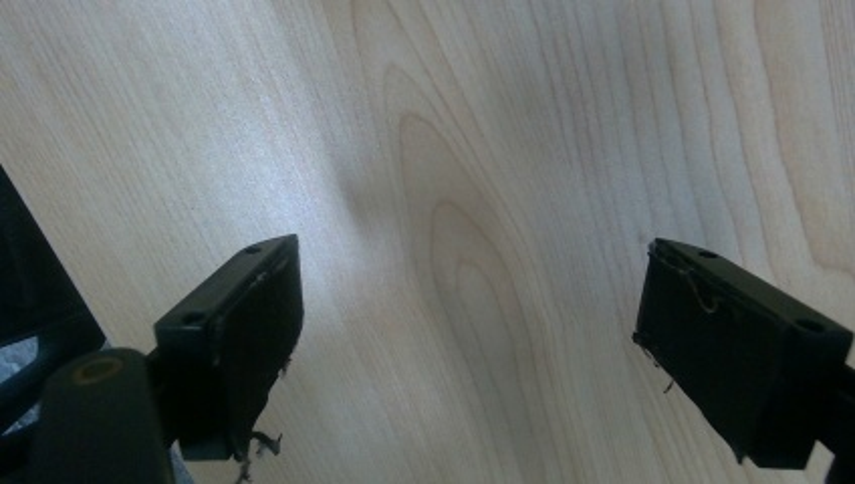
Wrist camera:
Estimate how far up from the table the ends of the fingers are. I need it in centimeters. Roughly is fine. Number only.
4
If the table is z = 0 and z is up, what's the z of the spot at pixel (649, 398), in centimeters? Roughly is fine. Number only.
0
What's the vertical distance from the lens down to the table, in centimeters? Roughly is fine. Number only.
14
